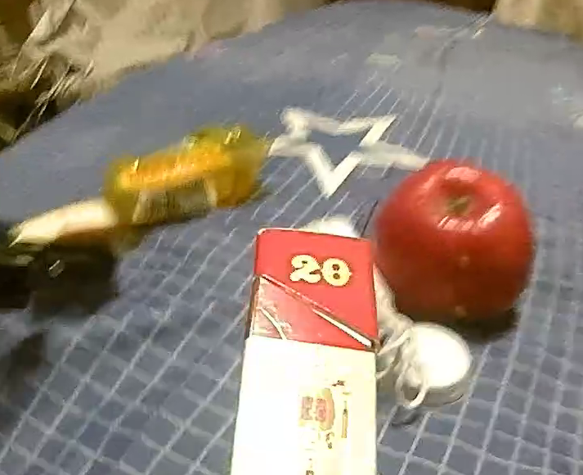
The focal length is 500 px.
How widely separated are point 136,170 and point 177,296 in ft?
0.30

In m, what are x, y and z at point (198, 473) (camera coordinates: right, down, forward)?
(-0.031, 0.077, 0.151)

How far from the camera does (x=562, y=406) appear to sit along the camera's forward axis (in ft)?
0.58

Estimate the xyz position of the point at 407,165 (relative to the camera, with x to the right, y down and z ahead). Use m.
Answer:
(0.080, -0.053, 0.348)

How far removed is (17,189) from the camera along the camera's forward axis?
36.2 cm

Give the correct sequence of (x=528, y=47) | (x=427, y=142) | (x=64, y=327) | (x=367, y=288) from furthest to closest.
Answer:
(x=528, y=47) → (x=427, y=142) → (x=64, y=327) → (x=367, y=288)

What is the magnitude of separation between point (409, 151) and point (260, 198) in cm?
13.1

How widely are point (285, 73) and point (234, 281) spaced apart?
375 millimetres

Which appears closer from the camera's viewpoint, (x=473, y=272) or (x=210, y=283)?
(x=473, y=272)

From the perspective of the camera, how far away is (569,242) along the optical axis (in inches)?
11.01

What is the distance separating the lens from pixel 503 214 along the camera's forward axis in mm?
207

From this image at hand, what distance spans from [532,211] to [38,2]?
4.641ft

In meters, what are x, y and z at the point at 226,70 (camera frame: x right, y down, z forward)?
(-0.073, -0.204, 0.580)

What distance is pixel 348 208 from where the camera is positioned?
298 mm

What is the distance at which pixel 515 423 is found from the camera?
0.17 meters

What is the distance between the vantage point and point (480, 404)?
0.18 m

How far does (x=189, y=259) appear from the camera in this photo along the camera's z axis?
0.850 feet

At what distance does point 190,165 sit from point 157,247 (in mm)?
54

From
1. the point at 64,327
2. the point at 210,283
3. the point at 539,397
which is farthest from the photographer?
the point at 210,283

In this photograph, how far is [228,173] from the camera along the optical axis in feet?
0.98

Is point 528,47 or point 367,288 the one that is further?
point 528,47

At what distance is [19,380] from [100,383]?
1.59 inches

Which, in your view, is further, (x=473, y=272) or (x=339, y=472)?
(x=473, y=272)
